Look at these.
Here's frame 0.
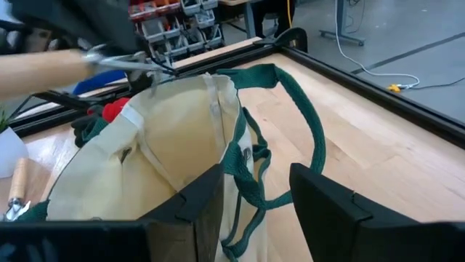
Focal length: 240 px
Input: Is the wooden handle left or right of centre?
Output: left
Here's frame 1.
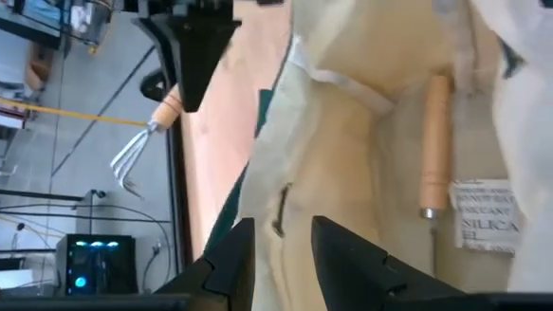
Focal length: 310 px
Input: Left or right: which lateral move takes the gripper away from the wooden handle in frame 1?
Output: left
